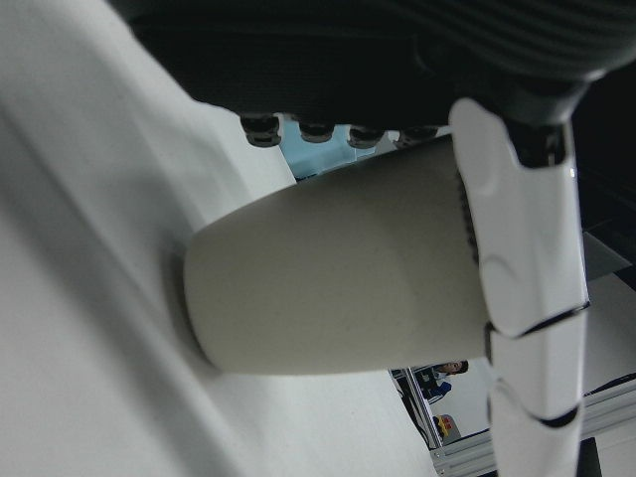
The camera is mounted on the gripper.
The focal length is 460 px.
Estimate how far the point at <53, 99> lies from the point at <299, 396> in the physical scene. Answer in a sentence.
Measured in 3D, the distance from the point at <299, 396> to the point at <53, 99> is 17.8 cm.
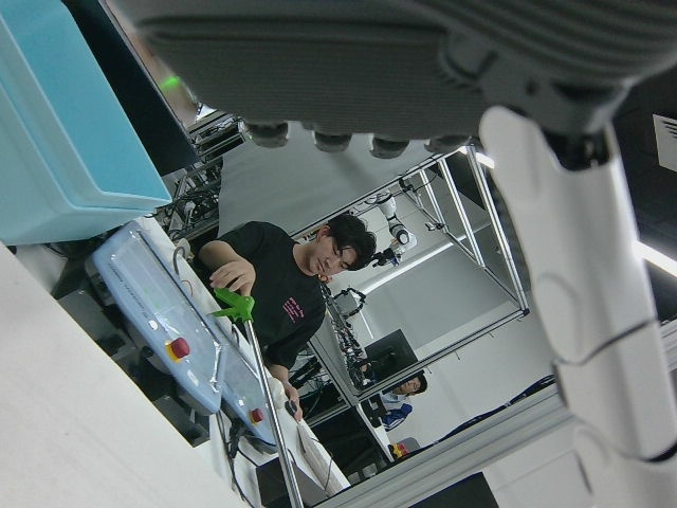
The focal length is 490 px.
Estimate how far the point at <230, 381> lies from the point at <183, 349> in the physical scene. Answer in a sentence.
Measured in 3D, the distance from the point at <183, 349> to the point at <230, 381> is 36.2 cm.
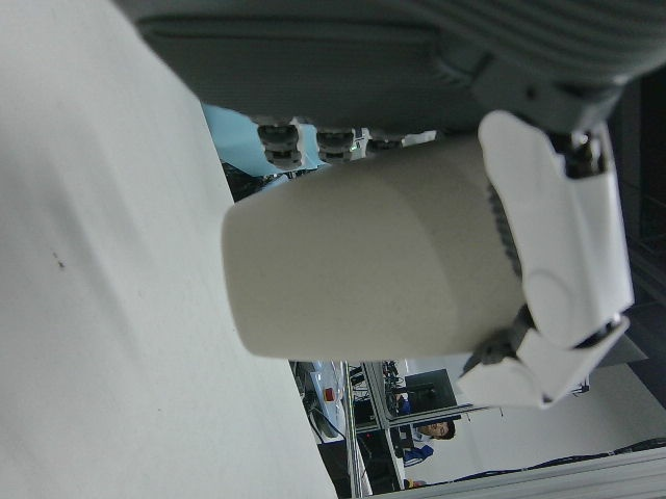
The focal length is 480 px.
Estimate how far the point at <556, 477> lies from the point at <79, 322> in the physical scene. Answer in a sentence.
Measured in 3D, the distance from the point at <79, 322> to the point at <556, 477> is 68.2 cm.
